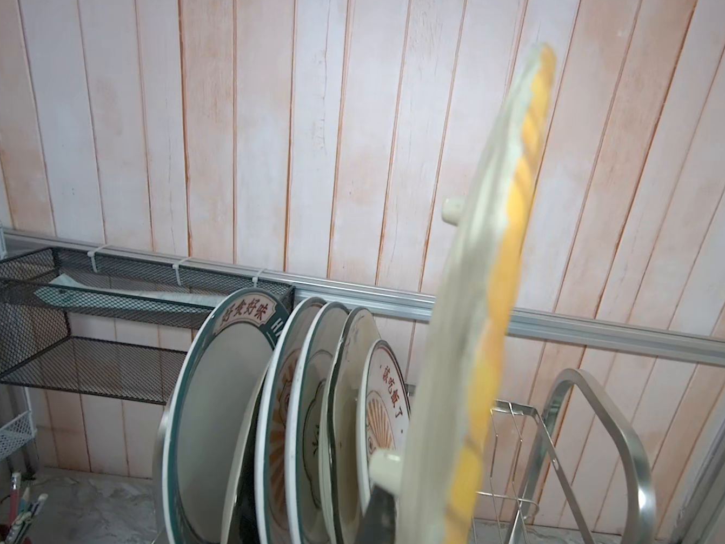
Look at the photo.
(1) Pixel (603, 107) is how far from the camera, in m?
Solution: approximately 0.457 m
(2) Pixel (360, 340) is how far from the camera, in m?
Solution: approximately 0.282 m
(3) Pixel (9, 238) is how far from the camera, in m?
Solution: approximately 0.558 m
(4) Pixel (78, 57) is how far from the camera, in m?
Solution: approximately 0.518 m
